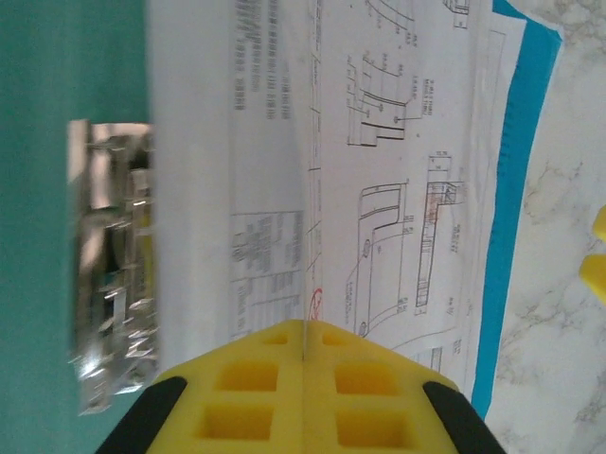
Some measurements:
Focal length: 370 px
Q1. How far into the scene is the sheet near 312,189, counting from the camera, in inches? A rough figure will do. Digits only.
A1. 6

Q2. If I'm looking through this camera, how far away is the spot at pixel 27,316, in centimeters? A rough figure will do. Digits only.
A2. 12

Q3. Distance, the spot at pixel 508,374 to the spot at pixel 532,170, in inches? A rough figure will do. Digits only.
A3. 6

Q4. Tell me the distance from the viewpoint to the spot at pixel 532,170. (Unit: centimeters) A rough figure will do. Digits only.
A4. 27

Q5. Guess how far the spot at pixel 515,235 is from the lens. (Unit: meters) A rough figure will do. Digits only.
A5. 0.27

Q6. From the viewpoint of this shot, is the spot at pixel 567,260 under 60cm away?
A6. Yep.

